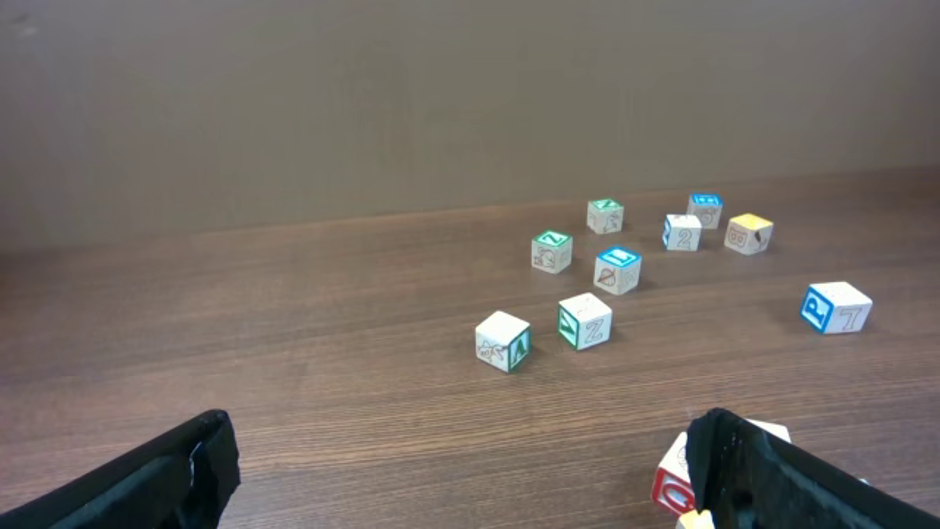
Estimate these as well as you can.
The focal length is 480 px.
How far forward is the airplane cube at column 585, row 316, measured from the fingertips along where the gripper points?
9.2 in.
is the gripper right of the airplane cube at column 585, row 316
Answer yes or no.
No.
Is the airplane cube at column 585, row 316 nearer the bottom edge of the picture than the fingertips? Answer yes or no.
No.
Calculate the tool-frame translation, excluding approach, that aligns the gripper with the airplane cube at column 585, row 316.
Right: 3.3 in / down: 4.7 in.
